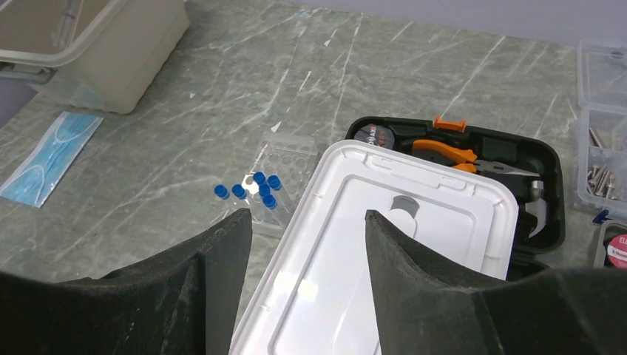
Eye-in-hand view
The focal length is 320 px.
[request] Project the fingertip-to-white lid at pixel (310, 312) vector onto the approach axis: how long is it?
[reply] 2.2 centimeters.
